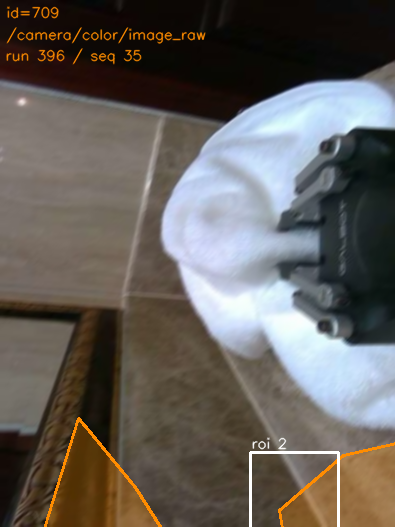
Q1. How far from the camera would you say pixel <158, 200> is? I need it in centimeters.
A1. 51.4

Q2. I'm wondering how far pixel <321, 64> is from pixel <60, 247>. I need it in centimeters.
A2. 58.2

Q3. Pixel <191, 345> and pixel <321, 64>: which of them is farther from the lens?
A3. pixel <321, 64>

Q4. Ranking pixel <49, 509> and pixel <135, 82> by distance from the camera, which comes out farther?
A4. pixel <135, 82>

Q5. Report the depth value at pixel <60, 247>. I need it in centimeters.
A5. 53.2

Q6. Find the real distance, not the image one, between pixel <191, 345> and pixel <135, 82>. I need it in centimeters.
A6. 45.7

